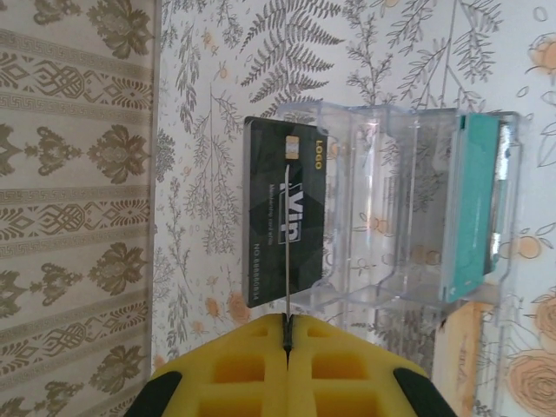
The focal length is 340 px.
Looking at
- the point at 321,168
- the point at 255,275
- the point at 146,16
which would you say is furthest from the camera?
the point at 146,16

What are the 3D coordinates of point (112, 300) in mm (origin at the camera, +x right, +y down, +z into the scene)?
(-211, 114, 421)

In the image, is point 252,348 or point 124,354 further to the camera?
point 124,354

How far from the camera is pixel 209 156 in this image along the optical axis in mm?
339

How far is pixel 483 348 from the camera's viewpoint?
20.8 centimetres

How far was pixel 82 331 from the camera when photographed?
39.8 centimetres

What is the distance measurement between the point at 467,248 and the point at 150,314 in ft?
1.281

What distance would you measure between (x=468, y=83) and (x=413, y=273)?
0.407 ft

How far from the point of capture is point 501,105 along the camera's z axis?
7.56 inches

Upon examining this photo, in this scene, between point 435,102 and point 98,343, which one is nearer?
point 435,102

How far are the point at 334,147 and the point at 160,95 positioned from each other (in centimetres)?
22.7

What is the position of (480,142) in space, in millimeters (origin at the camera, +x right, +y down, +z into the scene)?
(98, -33, 165)

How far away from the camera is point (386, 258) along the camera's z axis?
9.46 inches

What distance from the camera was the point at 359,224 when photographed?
250mm

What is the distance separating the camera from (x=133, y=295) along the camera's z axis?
0.444 meters

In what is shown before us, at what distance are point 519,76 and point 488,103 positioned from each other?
2.0 centimetres

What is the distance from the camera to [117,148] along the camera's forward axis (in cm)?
39.1
